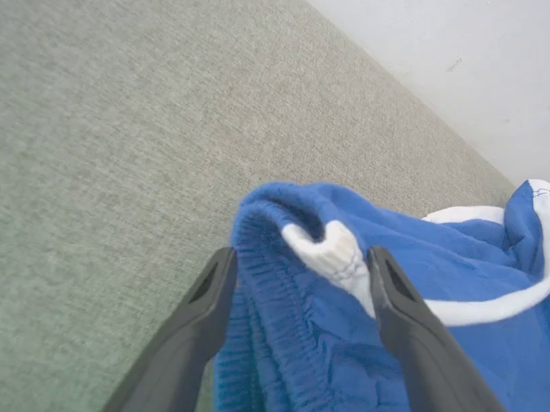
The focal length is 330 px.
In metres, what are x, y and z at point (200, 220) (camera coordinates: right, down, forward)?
(-0.027, 0.005, 0.129)

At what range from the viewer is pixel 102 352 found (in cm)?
10.2

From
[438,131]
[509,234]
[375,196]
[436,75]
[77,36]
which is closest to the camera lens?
[77,36]

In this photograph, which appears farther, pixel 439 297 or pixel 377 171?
pixel 377 171

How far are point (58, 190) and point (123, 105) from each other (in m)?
0.041

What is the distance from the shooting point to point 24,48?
125mm

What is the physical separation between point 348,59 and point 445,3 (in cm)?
20.3

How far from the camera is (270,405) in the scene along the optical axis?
4.34 inches

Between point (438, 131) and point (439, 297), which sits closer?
point (439, 297)

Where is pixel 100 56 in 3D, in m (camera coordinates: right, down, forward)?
(-0.068, -0.059, 0.137)

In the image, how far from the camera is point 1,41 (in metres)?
0.123

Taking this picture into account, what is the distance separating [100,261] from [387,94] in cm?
22.5

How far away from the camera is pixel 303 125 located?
183 millimetres

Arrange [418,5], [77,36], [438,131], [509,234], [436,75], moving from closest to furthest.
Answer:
[77,36] → [509,234] → [438,131] → [418,5] → [436,75]

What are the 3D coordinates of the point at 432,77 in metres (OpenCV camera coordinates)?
(0.203, -0.168, 0.410)

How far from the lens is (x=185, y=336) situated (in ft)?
0.244

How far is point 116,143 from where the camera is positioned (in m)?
0.126

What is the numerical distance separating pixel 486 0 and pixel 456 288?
336mm

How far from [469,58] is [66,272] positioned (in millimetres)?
446

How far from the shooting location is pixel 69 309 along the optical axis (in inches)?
4.02

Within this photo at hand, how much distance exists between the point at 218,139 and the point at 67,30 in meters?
0.069

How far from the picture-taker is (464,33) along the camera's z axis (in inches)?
13.92

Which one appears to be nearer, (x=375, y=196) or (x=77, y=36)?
(x=77, y=36)
